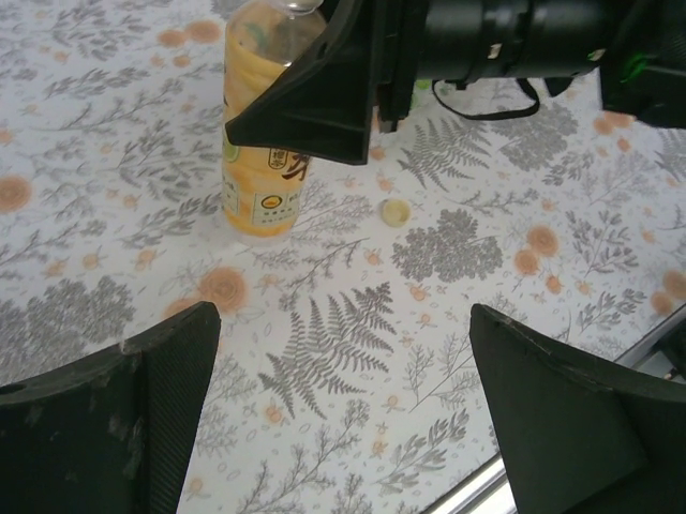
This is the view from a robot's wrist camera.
<question>How far off is the spot at (490,298) from whoever took this picture? No need to be exact. Spell it out.</question>
<answer>Forty-five centimetres.</answer>
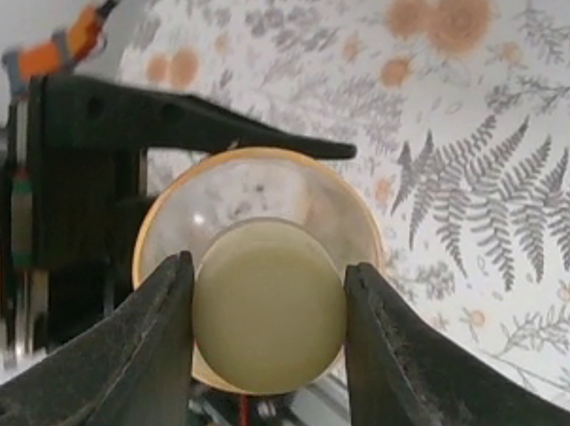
<question>How far off is the spot at (412,338) from whoever took this picture? No need to be exact. Spell it out.</question>
<answer>Ten centimetres.</answer>
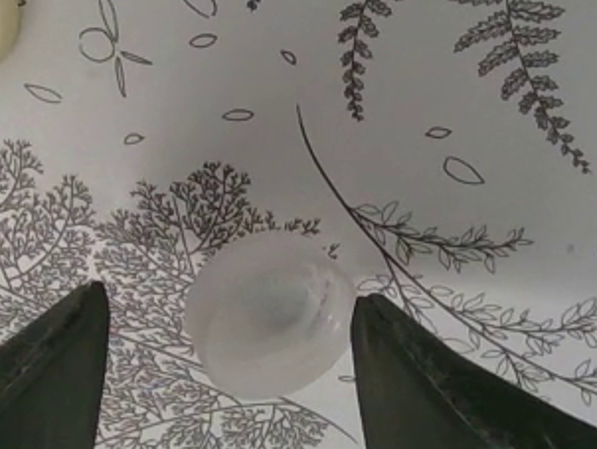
<question>How far off is the spot at (72,430) from whoever took this picture? No need to be exact. Spell it out.</question>
<answer>Eleven centimetres.</answer>
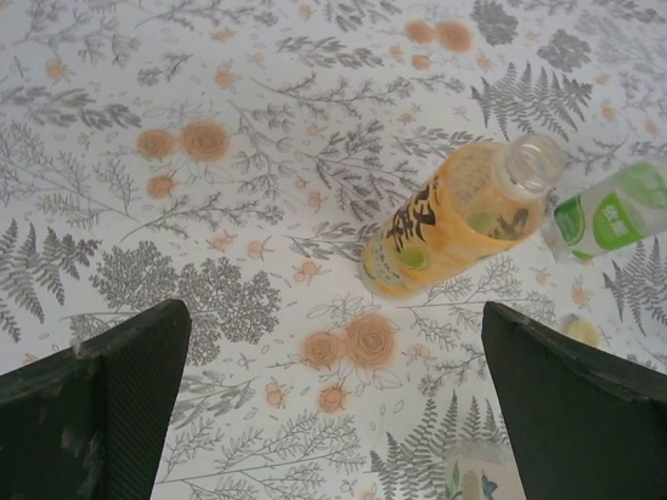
<question>How far off is the spot at (639,283) from whoever took this picture? No need to be exact. Spell it out.</question>
<answer>Forty-eight centimetres.</answer>
